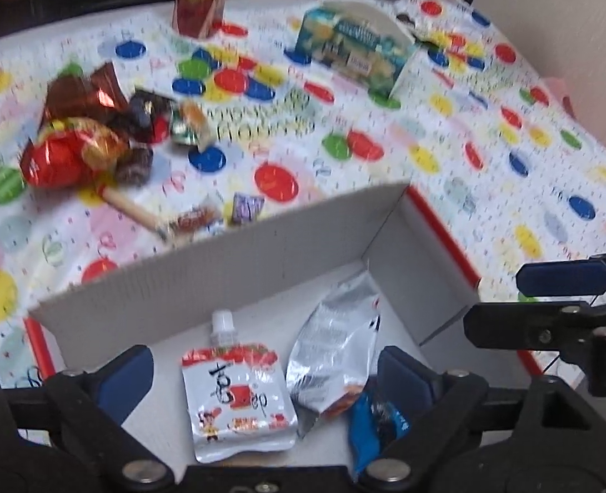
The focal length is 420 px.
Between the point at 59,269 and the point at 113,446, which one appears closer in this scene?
the point at 113,446

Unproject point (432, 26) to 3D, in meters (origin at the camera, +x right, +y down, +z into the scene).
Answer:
(0.274, -0.447, 0.735)

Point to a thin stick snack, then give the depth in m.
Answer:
(135,208), 0.343 m

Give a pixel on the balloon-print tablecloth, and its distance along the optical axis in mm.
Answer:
[471,166], 527 mm

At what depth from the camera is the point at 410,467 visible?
0.200 ft

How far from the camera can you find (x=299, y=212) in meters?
0.26

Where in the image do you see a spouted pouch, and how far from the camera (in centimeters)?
(238, 399), 25.8 centimeters

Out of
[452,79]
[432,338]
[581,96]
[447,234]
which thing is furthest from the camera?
[581,96]

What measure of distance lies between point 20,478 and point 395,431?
264 mm

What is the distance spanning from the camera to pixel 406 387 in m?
0.12

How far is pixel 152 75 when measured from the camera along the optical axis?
460mm

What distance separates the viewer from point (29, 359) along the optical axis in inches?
10.00

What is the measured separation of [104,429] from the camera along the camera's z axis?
6.7 cm

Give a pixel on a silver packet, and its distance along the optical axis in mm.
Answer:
(335, 349), 297 mm

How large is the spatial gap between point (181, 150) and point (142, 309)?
0.699ft

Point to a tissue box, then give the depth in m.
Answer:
[355,44], 0.517 m

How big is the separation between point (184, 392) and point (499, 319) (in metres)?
0.22

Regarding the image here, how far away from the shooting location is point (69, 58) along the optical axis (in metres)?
0.44

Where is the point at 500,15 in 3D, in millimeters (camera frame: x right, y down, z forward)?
(500, -567, 825)

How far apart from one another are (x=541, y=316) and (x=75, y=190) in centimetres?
37.4

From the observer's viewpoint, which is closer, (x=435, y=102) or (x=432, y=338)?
(x=432, y=338)

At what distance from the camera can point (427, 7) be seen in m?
0.74
